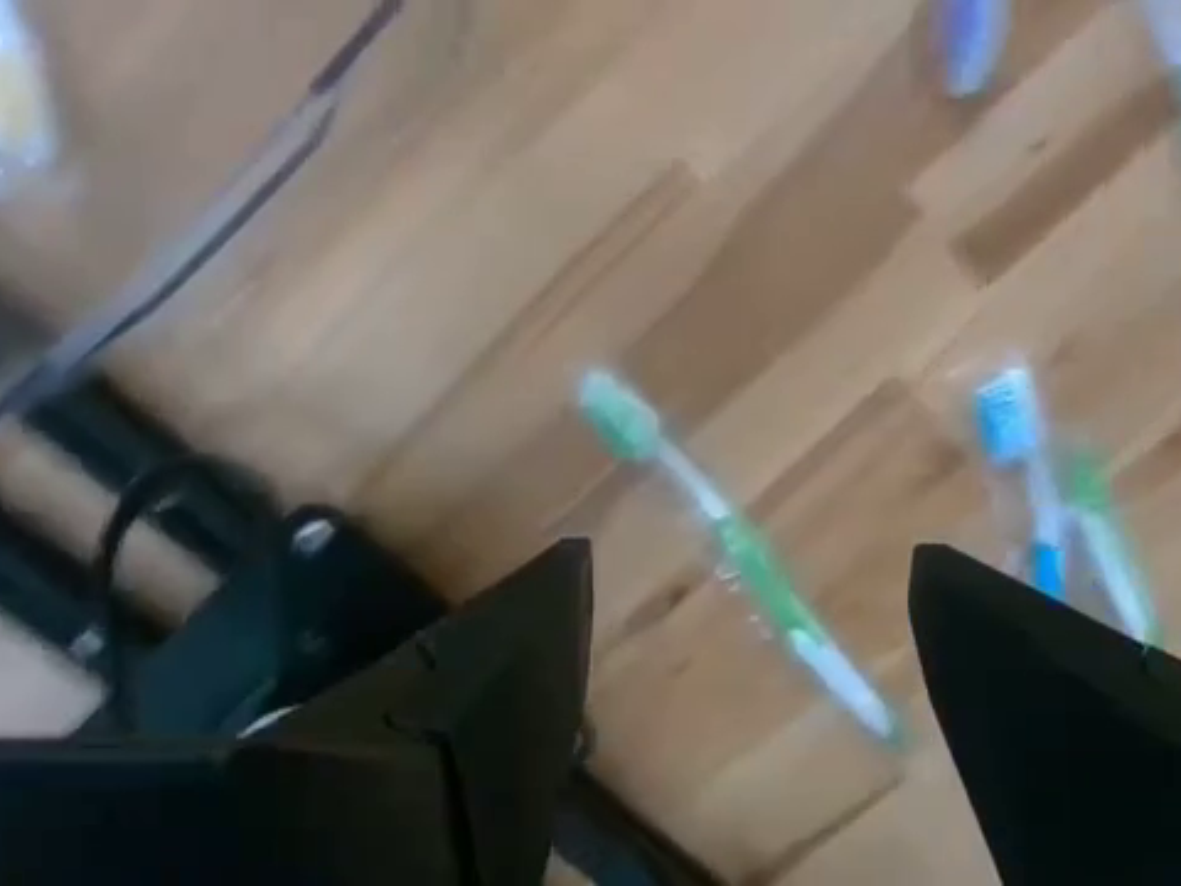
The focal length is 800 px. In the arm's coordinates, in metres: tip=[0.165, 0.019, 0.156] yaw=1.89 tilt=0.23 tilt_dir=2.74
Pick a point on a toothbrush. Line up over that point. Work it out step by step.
Toothbrush: at (626, 419)
Spot straight below the gripper: (638, 424)
Offset right in the picture ≈ -0.003 m
Offset up in the picture ≈ 0.002 m
Picture right, in the arm's axes = (cos(yaw), sin(yaw)) = (cos(1.89), sin(1.89)) = (-0.314, 0.949)
Picture up, in the arm's axes = (-sin(yaw), cos(yaw)) = (-0.949, -0.314)
Move = offset right * picture right + offset up * picture up = -0.003 * (-0.314, 0.949) + 0.002 * (-0.949, -0.314) = (-0.001, -0.003) m
Target = tip + move = (0.165, 0.019) + (-0.001, -0.003) = (0.164, 0.016) m
Length of the move = sqrt((-0.001)^2 + (-0.003)^2) = 0.003 m
Already lined up (within 0.02 m)? 0.003 < 0.02, so yes
